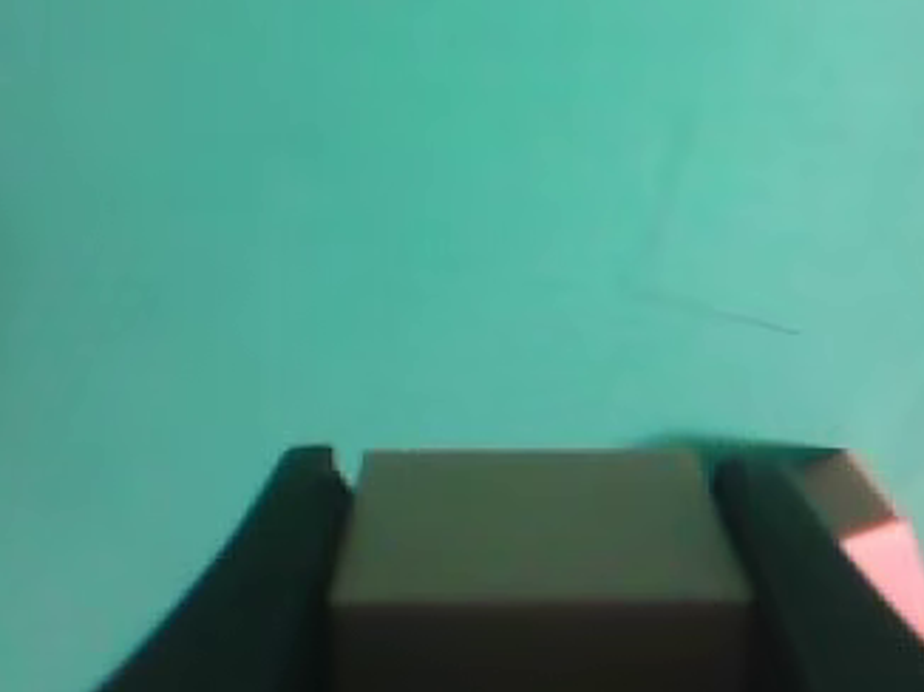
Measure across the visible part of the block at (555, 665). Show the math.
True size ≈ 2.7 cm
Edges: (333, 665), (746, 665)
Apparent size = 746 − 333 = 413 px
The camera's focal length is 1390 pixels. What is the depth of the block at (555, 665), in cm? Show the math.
Depth = focal length × true size / apparent size = 1390 × 2.7 / 413 = 9.1 cm
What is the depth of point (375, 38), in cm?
21.9
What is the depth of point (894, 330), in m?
0.23
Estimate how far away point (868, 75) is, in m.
0.22
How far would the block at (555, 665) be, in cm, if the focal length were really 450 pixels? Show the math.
Depth = focal length × true size / apparent size = 450 × 2.7 / 413 = 2.9 cm
